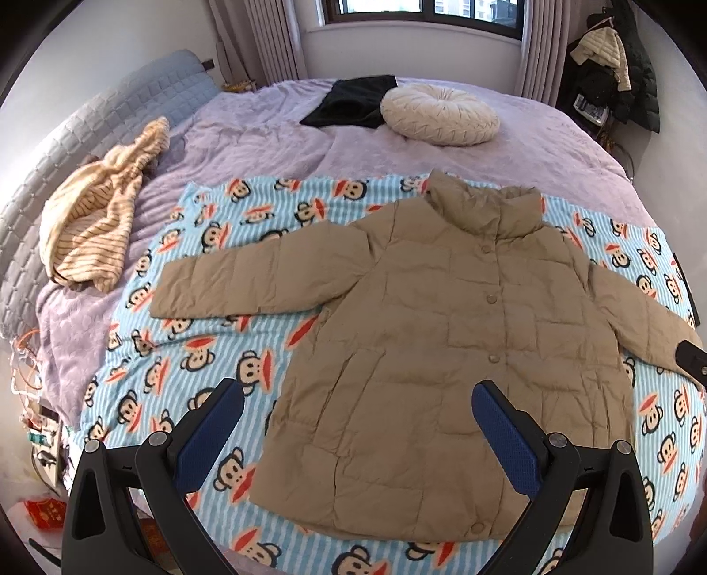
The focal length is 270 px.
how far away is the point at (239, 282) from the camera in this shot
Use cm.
I'd say 46.3cm.
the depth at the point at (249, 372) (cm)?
Roughly 39.3cm.
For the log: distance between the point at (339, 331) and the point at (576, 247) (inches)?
Best guess: 19.7in.
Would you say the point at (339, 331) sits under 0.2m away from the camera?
No
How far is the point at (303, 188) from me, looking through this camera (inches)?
Approximately 22.7in.
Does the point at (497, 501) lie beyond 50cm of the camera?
No
